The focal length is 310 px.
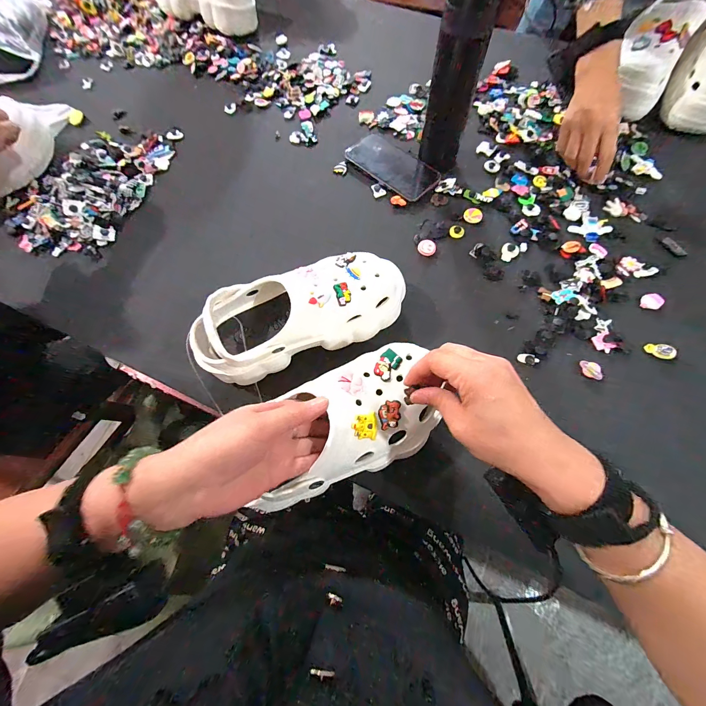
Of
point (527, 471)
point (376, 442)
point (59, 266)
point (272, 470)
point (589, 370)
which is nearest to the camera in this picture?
point (527, 471)

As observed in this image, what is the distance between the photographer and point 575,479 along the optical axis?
21.0 centimetres

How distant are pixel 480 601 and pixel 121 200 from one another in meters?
1.347

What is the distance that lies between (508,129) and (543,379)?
464mm

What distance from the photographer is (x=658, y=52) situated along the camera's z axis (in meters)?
0.513

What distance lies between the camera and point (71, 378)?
2.211ft

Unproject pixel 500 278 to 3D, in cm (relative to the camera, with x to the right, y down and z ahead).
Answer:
(21.5, -10.9, 46.0)

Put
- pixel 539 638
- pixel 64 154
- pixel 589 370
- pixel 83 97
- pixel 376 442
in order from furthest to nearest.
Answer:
pixel 539 638, pixel 83 97, pixel 64 154, pixel 589 370, pixel 376 442

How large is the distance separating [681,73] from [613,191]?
0.299 m

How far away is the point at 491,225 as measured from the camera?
489mm

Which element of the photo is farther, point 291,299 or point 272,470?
point 291,299

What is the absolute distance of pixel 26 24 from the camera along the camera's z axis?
67.1cm

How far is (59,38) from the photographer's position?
702 mm

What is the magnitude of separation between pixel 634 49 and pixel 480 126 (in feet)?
0.850

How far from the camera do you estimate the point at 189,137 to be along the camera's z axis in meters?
0.591

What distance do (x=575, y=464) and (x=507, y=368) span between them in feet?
0.253

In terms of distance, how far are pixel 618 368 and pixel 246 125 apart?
0.738 m

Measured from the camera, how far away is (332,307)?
0.359 meters

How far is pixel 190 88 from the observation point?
2.090 ft

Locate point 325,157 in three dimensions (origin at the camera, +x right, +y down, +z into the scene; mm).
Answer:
(-49, -347, 558)

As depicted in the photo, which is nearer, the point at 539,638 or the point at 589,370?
the point at 589,370

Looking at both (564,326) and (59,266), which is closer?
(564,326)

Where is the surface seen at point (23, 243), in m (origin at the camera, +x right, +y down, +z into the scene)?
(-0.529, -0.176, 0.504)
